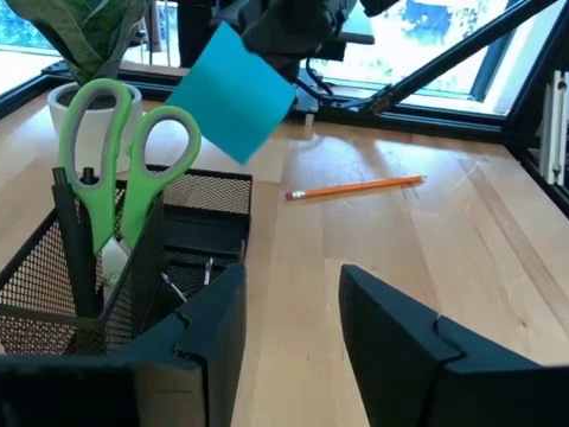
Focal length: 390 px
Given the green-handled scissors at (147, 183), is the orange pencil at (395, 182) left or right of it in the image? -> right
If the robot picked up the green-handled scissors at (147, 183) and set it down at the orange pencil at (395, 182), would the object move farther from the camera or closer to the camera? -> farther
